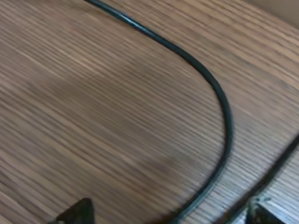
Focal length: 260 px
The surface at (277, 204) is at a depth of 0.168 metres.
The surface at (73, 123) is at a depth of 0.191 metres.
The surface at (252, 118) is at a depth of 0.184 metres.
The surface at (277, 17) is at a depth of 0.206 metres.
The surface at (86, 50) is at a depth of 0.206 metres.
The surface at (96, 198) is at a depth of 0.175 metres.
